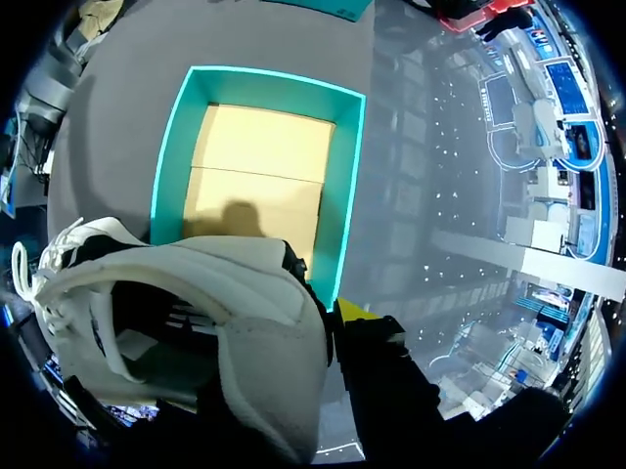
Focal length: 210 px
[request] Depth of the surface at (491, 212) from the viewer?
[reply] Depth: 25.0 inches.
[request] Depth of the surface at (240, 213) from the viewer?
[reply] Depth: 15.5 inches.
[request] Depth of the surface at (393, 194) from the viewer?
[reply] Depth: 19.2 inches.
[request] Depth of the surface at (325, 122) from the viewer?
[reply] Depth: 16.5 inches.
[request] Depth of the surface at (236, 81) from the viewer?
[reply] Depth: 10.5 inches.
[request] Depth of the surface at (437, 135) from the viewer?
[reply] Depth: 20.1 inches.
